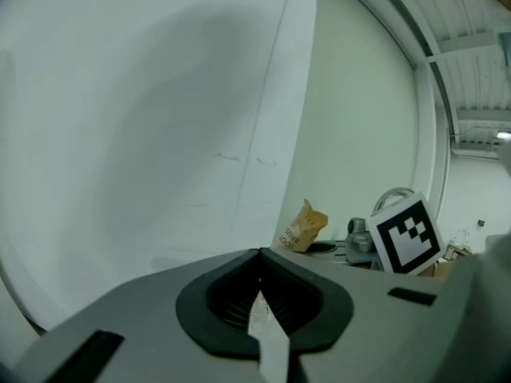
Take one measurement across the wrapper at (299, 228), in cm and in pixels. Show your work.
Actual span ≈ 3.1 cm
Edge pixels: (291, 223), (314, 239)
Apparent span = √((314 - 291)² + (239 - 223)²) = 28 px
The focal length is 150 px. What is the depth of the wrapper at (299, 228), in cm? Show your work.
Distance = focal length × actual span / apparent span = 150 × 3.1 / 28 = 16.6 cm
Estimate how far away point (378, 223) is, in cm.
9.9
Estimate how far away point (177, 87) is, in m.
0.203
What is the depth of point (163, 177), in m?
0.218
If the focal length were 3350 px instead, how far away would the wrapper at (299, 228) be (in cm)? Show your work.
Distance = focal length × actual span / apparent span = 3350 × 3.1 / 28 = 370.9 cm
